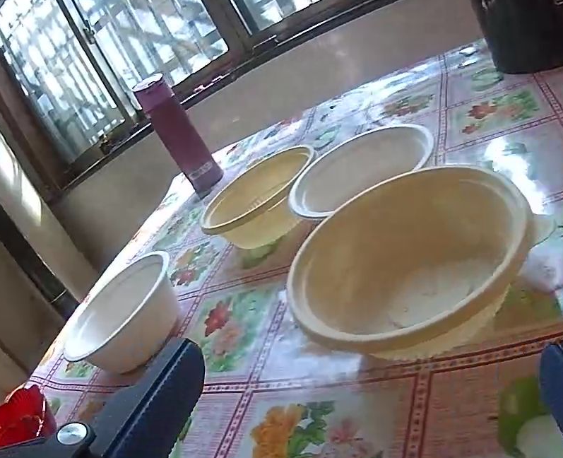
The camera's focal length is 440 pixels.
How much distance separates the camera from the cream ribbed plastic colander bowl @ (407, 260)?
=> Somewhere near 0.29 m.
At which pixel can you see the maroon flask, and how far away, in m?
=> (179, 133), 0.74 m
